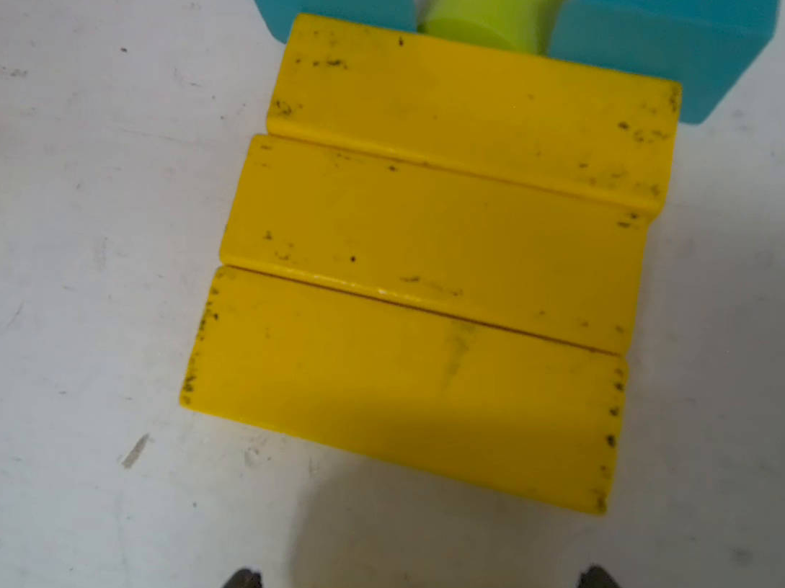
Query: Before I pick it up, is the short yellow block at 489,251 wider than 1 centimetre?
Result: yes
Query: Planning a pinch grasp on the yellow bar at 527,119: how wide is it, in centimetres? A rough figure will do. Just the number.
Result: 3
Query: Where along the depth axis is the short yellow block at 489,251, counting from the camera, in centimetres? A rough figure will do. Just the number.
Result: 10
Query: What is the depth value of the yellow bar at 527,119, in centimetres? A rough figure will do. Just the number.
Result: 11
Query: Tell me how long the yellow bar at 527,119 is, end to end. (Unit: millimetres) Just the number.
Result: 89
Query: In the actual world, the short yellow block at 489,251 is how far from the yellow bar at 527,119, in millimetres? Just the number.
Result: 29
